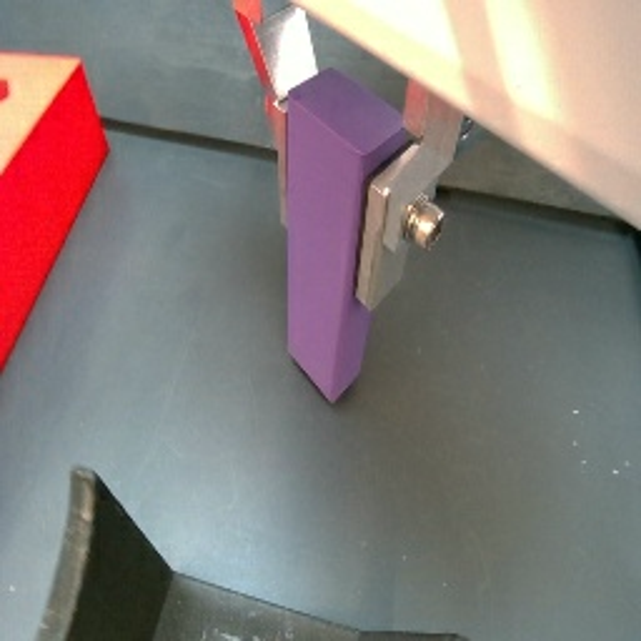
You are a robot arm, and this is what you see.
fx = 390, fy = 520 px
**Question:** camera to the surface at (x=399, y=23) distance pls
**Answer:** That's 7.3 cm.

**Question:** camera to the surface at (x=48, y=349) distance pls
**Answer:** That's 20.3 cm.

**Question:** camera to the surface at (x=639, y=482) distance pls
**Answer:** That's 17.3 cm.

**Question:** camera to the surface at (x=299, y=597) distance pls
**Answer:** That's 14.9 cm.

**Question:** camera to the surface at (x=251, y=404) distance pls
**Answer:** That's 18.9 cm.

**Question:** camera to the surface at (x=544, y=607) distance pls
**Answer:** That's 14.9 cm.

